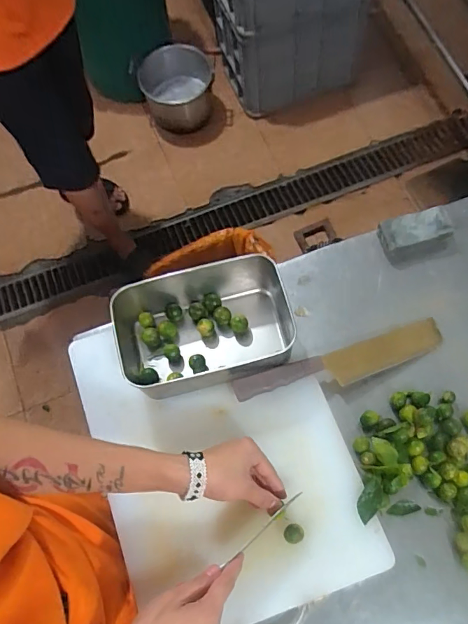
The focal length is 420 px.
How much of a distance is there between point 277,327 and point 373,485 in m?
0.250

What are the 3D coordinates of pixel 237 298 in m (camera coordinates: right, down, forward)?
(0.009, -0.004, 0.644)

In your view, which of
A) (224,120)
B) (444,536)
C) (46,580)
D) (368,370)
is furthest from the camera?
(224,120)

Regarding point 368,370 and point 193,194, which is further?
point 193,194

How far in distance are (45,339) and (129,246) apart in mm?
478

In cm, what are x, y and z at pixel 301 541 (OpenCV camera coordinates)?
(8.1, 27.2, 44.0)

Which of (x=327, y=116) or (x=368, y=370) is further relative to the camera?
(x=327, y=116)

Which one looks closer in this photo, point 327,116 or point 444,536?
point 444,536

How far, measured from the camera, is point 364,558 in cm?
42.3

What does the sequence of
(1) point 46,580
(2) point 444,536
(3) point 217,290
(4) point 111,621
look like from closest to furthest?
1. (1) point 46,580
2. (4) point 111,621
3. (2) point 444,536
4. (3) point 217,290

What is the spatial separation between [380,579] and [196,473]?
0.266 meters

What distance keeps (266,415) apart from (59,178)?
152.4 centimetres

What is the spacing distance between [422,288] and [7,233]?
1.789 meters

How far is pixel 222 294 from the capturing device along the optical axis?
2.097 feet

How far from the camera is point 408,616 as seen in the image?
39.9cm

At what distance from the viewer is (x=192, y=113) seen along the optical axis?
79.22 inches

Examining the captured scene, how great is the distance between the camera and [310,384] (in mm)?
554

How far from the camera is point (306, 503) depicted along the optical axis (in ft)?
1.536

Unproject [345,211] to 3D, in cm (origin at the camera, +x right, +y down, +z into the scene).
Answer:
(46.4, -34.8, 187.8)

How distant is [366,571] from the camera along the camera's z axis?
416 mm

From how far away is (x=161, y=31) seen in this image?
80.47 inches

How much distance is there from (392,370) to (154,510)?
37.2cm

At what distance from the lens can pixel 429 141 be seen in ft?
6.266
